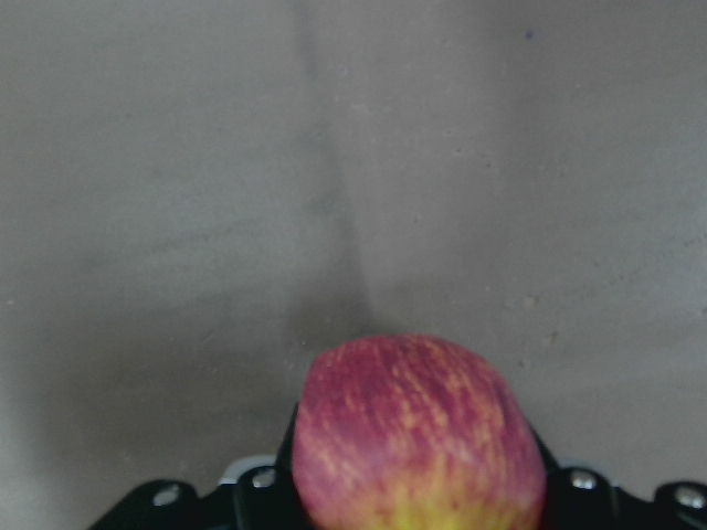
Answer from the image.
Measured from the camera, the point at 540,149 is 6 inches away.
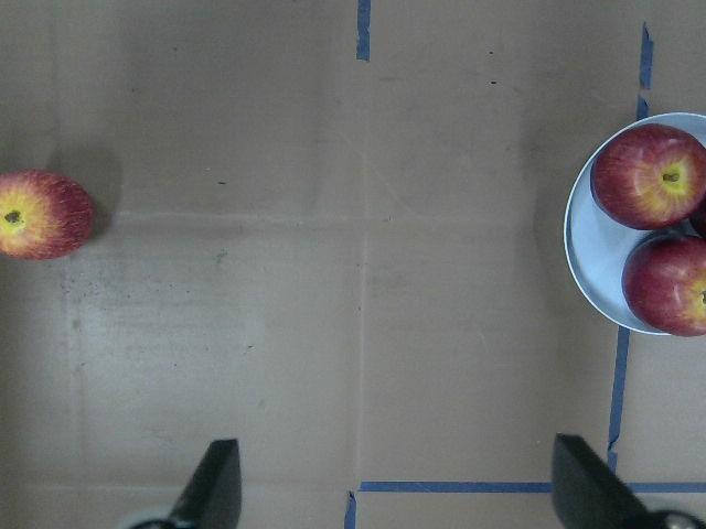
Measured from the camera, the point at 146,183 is 17 inches away.
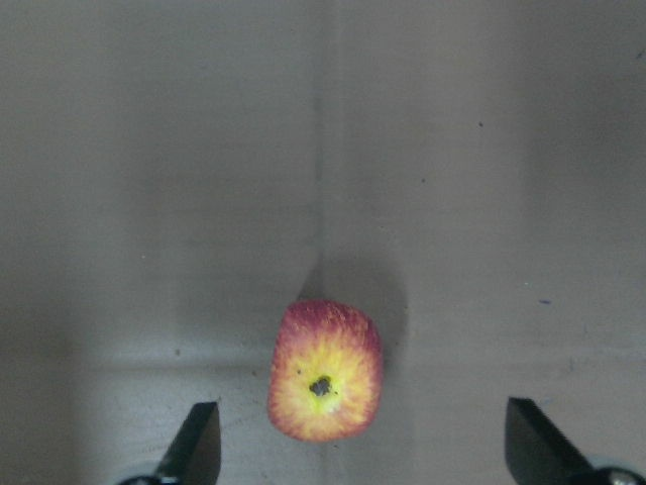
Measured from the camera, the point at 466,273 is 11 inches away.
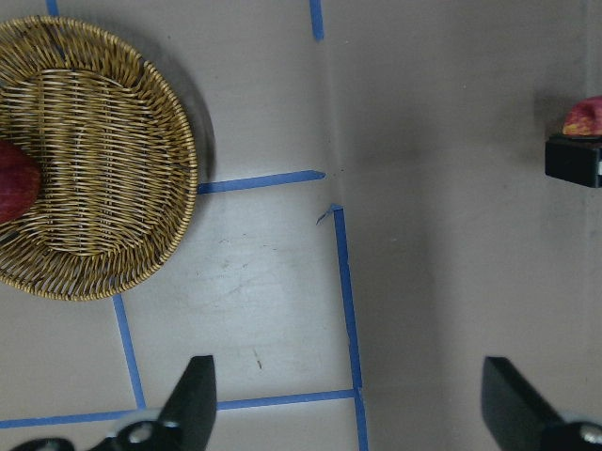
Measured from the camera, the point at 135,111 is 16 inches away.
